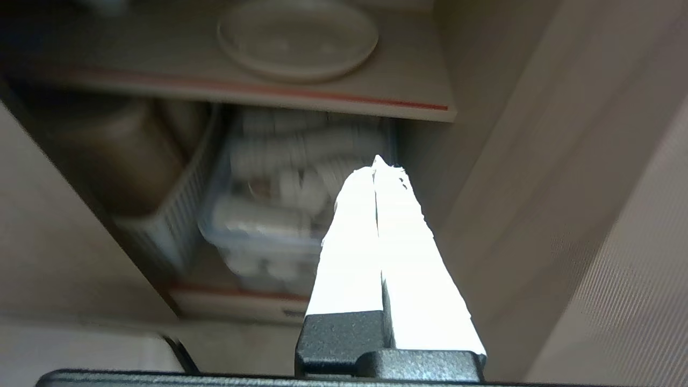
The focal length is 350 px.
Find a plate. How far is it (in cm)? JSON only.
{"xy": [298, 37], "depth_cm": 47.4}
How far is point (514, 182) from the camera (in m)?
0.262
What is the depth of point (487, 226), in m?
0.300
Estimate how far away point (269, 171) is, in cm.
61.4
